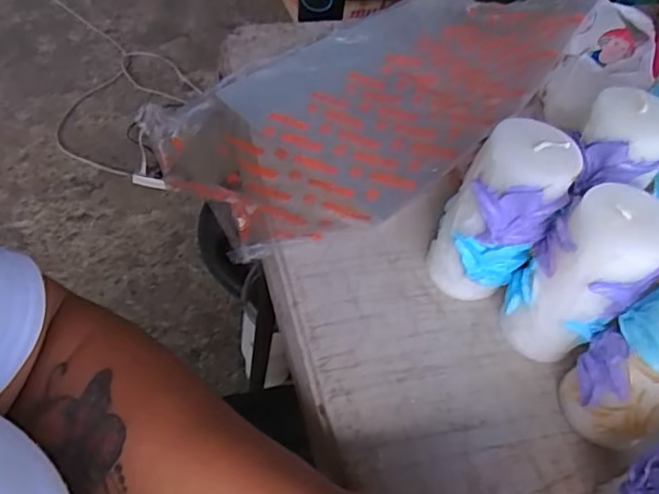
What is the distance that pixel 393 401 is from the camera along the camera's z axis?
32.9cm

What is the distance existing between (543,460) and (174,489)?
0.188m

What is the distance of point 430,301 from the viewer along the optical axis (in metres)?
0.373

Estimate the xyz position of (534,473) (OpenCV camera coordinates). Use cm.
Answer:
(10.4, 11.5, 31.8)

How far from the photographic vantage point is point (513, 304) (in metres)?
0.353

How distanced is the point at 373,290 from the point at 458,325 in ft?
0.178

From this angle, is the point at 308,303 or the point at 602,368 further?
the point at 308,303

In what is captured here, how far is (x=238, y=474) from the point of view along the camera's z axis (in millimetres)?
265

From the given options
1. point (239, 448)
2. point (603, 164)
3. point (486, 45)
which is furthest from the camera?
point (486, 45)

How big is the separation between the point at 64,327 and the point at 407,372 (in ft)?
0.619

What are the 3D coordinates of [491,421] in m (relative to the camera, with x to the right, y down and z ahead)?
(0.086, 0.093, 0.331)

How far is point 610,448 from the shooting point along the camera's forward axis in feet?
1.088

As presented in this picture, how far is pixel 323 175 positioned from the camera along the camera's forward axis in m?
0.423

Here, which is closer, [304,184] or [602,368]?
[602,368]

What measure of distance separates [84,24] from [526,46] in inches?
64.98

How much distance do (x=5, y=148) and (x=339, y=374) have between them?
1350mm

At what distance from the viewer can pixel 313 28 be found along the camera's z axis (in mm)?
535

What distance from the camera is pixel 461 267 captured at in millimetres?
357

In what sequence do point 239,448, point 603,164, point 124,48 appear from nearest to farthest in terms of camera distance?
point 239,448
point 603,164
point 124,48

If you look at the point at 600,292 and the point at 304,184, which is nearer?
the point at 600,292

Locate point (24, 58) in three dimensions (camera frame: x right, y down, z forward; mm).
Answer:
(-860, -531, 1598)

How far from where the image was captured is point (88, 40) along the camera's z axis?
5.730 ft

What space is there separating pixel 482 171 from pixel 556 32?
0.825ft
